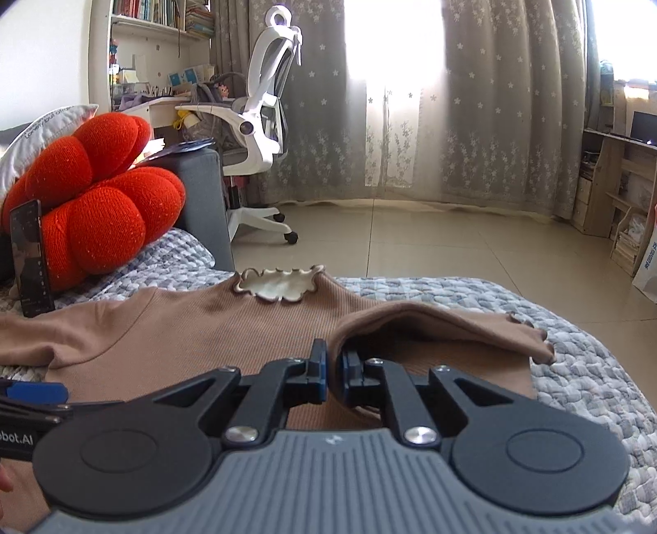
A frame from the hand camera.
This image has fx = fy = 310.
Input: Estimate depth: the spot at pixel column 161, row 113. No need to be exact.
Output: 39 in
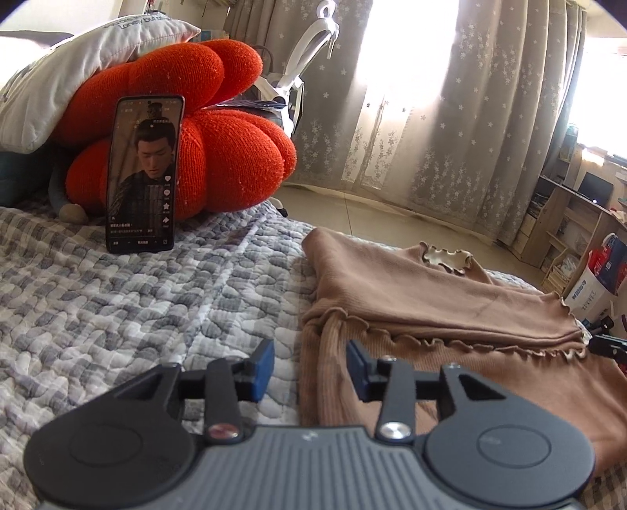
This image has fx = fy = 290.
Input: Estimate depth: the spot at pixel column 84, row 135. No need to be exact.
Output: 11 in
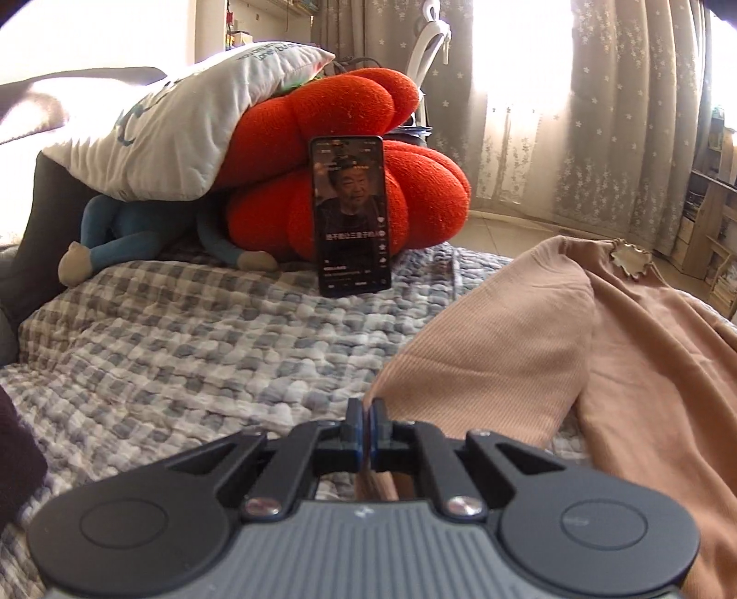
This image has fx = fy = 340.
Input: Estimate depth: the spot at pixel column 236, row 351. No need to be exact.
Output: 11 in
